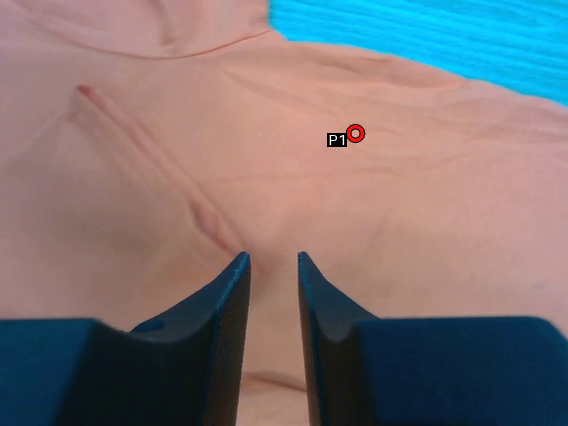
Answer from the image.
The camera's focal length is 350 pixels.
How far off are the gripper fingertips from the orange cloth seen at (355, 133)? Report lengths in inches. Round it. 4 inches
